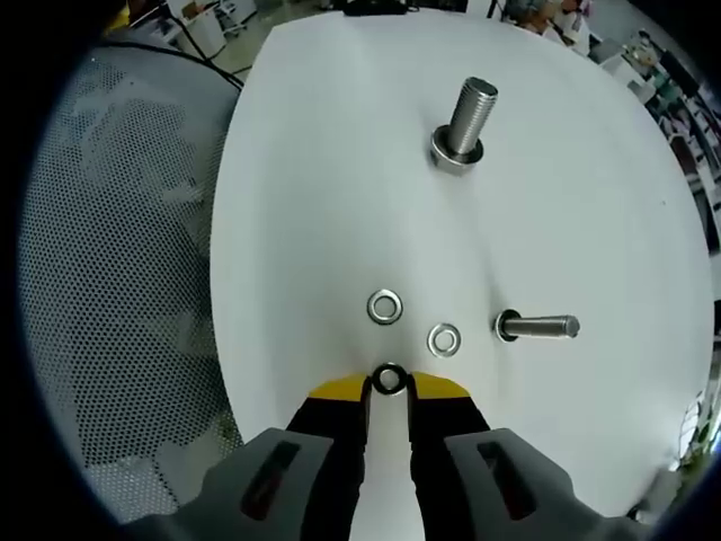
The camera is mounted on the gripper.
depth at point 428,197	14.7 cm
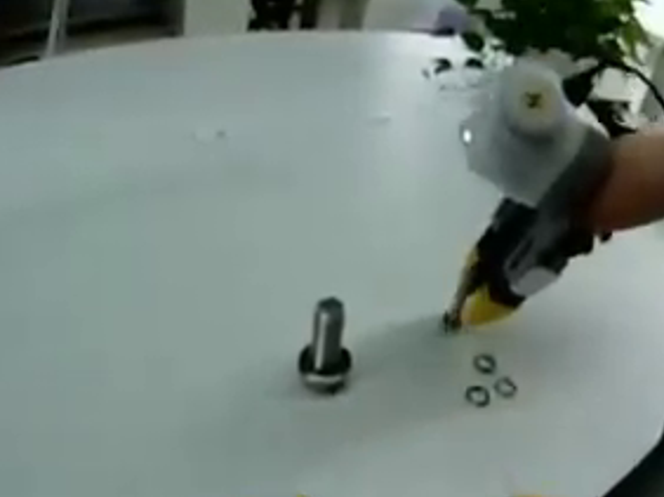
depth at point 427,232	51.2 cm
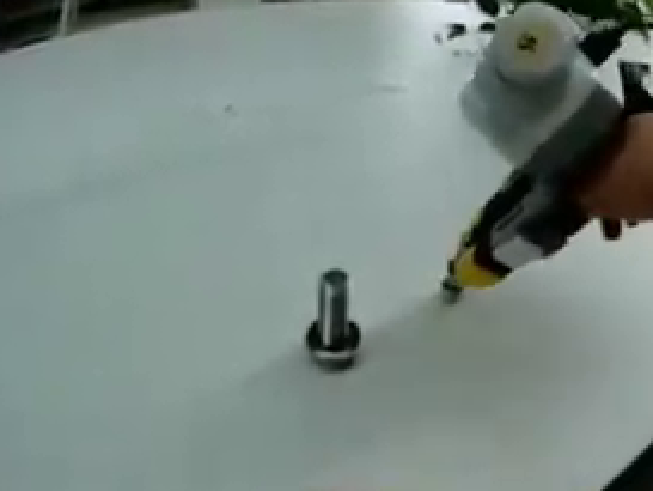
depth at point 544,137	23.2 cm
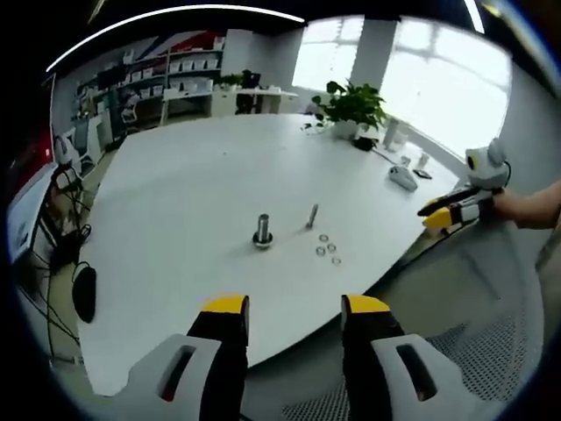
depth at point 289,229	38.3 cm
